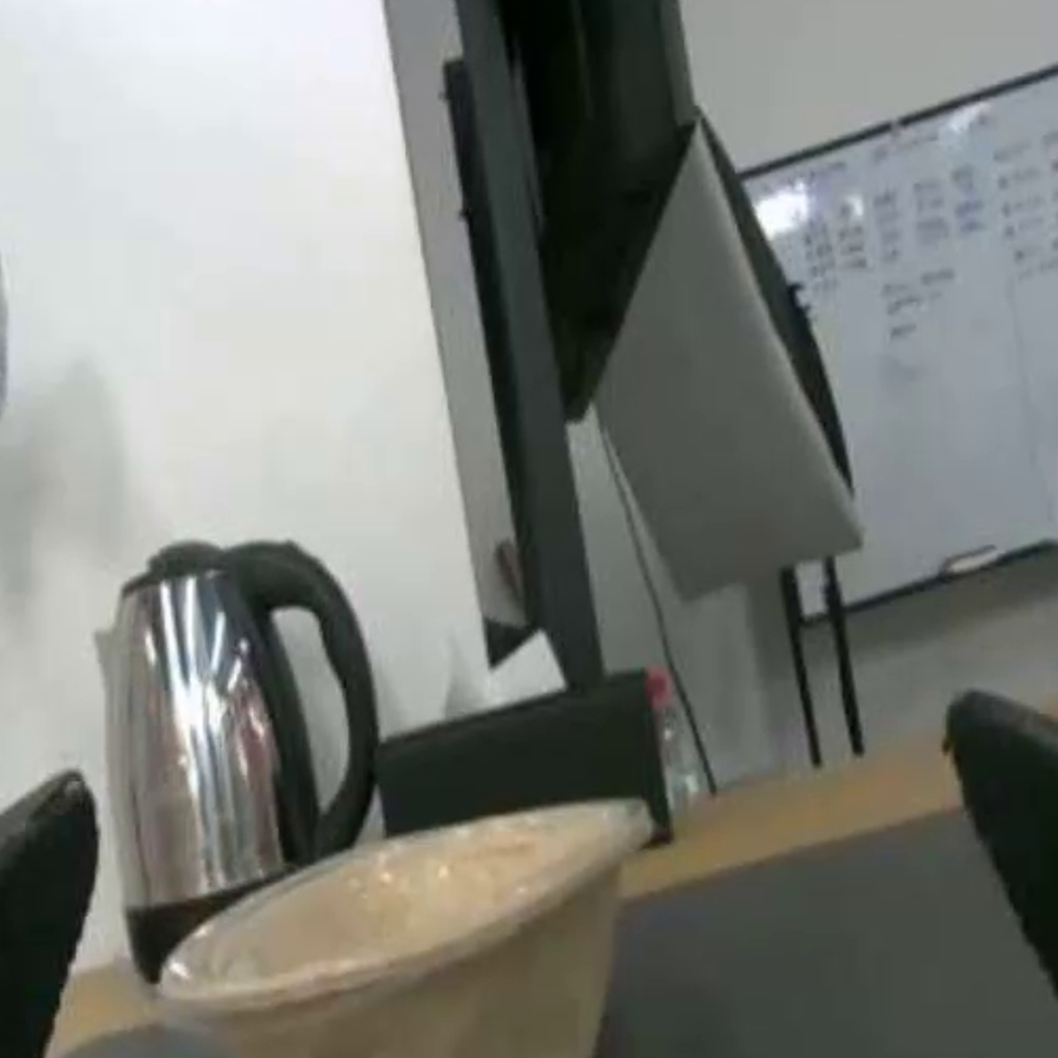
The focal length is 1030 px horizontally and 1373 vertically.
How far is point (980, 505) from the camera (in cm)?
261.7
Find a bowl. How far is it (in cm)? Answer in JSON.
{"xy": [406, 997], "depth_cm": 28.2}
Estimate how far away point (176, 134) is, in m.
0.884
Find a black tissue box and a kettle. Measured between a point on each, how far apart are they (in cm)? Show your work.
Black tissue box: pixel (575, 744), depth ≈ 76.7 cm
Kettle: pixel (216, 814), depth ≈ 76.0 cm
Offset across the image ≈ 26.9 cm
Depth offset = 76.7 - 76.0 = 0.7 cm
Straight-line distance = sqrt(offset across the image^2 + depth offset^2) = sqrt(26.9^2 + 0.7^2) = 26.9 cm
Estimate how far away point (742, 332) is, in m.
1.735
